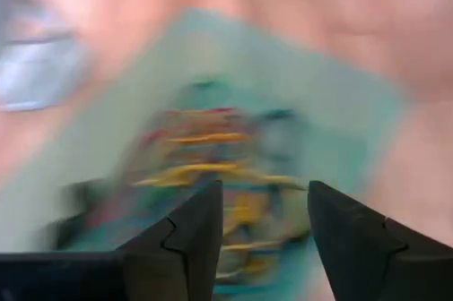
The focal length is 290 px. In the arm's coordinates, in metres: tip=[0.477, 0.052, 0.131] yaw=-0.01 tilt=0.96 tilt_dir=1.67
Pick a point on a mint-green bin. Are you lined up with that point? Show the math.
Mint-green bin: pixel (345, 86)
Going straight down, the gripper lands at: (279, 257)
Gap right in the image ≈ 0.071 m
Gap up in the image ≈ 0.145 m
Image right, in the arm's axes = (cos(yaw), sin(yaw)) = (cos(-0.01), sin(-0.01)) = (1.000, -0.010)
Image up, in the arm's axes = (-sin(yaw), cos(yaw)) = (0.010, 1.000)
Move = gap right × image right + gap up × image up = 0.071 × (1.000, -0.010) + 0.145 × (0.010, 1.000) = (0.072, 0.144) m
New position = tip + move = (0.477, 0.052) + (0.072, 0.144) = (0.549, 0.196) m
Distance to move = √(0.072² + 0.144²) = 0.161 m
Lined up (within 0.02 m)? 0.161 ≥ 0.02, so no
